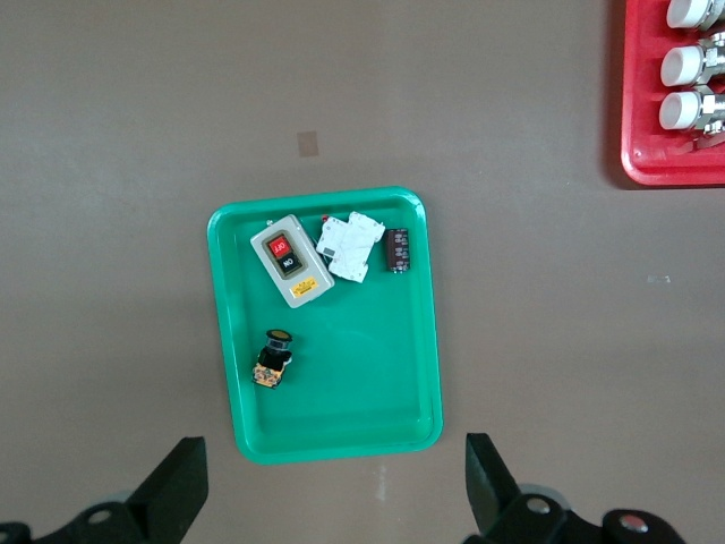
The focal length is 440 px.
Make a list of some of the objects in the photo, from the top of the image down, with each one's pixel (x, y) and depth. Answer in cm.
metal valve with white cap: [691, 65]; 48.6 cm
metal valve with white cap: [701, 109]; 48.9 cm
red plastic tray: [650, 154]; 53.2 cm
white circuit breaker: [349, 244]; 51.6 cm
black capacitor: [398, 248]; 52.2 cm
green plastic tray: [363, 379]; 57.0 cm

